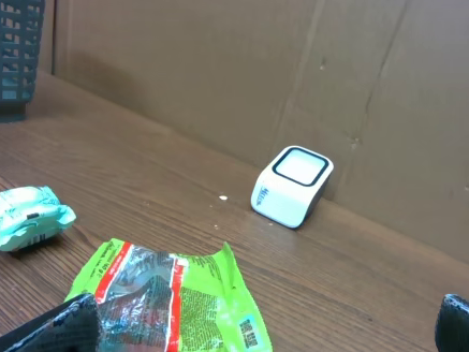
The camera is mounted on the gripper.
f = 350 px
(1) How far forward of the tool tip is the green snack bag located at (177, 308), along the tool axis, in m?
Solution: 0.149 m ahead.
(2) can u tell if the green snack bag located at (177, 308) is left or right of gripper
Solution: Left, that's it.
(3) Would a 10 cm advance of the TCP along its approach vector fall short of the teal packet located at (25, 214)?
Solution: Yes
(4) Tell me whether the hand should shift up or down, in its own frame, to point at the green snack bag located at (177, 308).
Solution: Move the gripper down.
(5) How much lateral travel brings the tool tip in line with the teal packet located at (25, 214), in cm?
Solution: Should be 22.8 cm left.
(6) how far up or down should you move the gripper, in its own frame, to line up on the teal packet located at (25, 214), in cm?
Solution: The gripper should go 8.8 cm down.
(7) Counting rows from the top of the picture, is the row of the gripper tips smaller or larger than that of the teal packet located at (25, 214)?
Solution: The row number is larger for the gripper tips.
